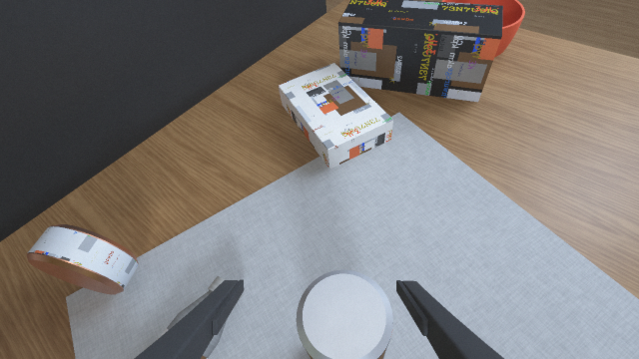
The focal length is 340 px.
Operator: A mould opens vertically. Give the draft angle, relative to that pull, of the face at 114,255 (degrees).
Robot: 22 deg
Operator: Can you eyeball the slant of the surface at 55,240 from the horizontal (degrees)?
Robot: 1 deg
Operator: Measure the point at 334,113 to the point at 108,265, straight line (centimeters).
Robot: 28.9 centimeters
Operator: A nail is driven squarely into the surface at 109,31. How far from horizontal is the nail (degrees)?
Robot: 0 deg
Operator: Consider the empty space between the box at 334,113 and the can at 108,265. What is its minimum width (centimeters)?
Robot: 22.6 centimeters
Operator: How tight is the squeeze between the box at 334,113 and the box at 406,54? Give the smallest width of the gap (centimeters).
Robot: 0.7 centimeters
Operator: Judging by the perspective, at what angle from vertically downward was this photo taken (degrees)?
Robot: 37 deg
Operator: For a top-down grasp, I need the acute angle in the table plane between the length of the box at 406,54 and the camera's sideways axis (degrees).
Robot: 18 deg
